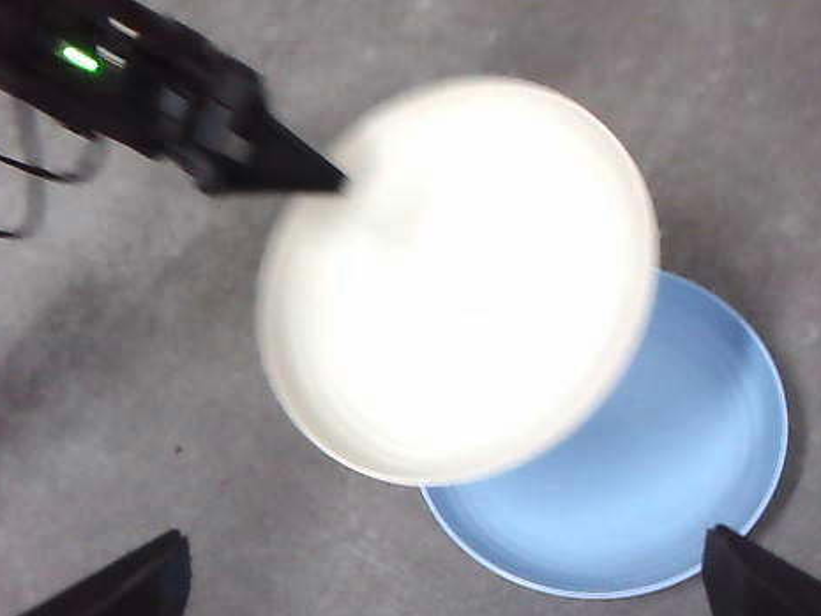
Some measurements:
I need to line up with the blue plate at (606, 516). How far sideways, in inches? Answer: Right 3.3 inches.
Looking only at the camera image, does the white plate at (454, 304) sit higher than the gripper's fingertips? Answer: Yes.
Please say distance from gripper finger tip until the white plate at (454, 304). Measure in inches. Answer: ~10.7 inches.
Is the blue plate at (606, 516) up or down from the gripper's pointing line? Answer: Down.
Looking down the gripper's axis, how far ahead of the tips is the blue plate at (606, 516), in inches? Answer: ~10.3 inches.
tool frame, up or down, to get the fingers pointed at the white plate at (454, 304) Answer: Down.
